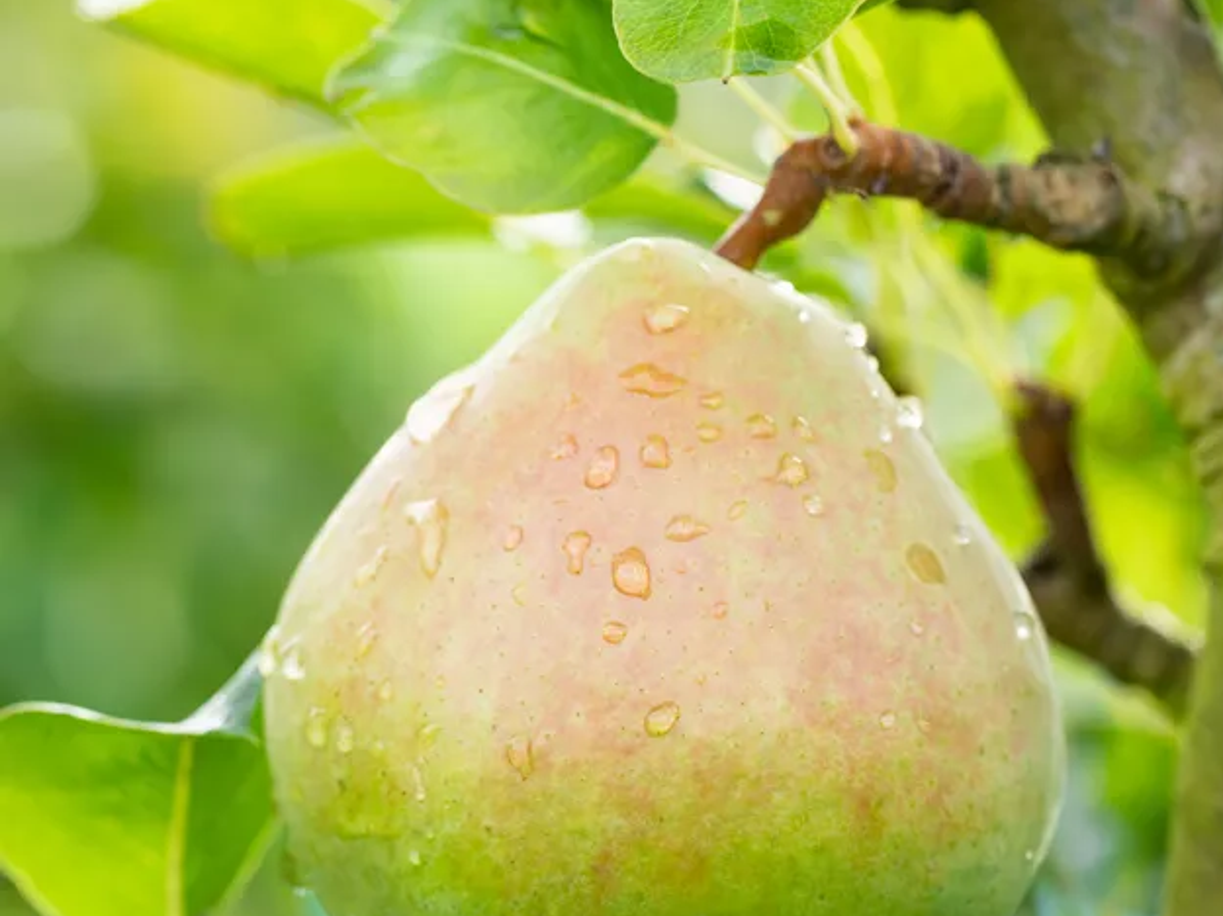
Quick one: depth of the leaf stem at column 830, row 106 (millimeters)? Answer in JSON.
=> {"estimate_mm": 310}
Can you measure the leaf stem at column 830, row 106 to the ripe pear at column 660, row 686 (millimeters)? Answer in JSON.
=> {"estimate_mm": 67}
Is the surface at column 771, row 746 in front of the surface at column 1218, row 864, as seen from the camera? Answer in JSON.
=> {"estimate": true}
Of the surface at column 1204, row 860 and the ripe pear at column 660, row 686, which has the smaller depth? Answer in JSON.
=> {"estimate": "ripe pear at column 660, row 686"}
How far does the camera sit from the surface at column 114, row 862 (millimeters)? Answer in JSON.
=> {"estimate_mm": 342}
